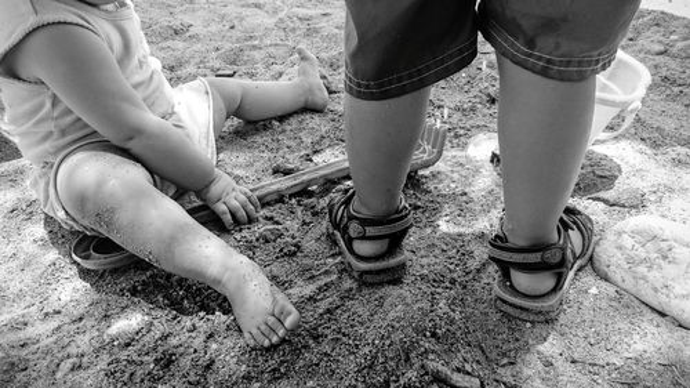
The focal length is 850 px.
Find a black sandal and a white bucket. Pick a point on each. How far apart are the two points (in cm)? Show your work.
Black sandal: pixel (541, 264), depth: about 91.6 cm
White bucket: pixel (618, 97), depth: about 108.0 cm
Difference in the image plane: about 24.1 cm
Depth difference = 108.0 - 91.6 = 16.4 cm
Total distance = sqrt(difference in the image plane^2 + depth difference^2) = sqrt(24.1^2 + 16.4^2) = 29.2 cm
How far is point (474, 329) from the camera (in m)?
0.95
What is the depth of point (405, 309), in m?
0.96
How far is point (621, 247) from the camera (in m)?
1.00
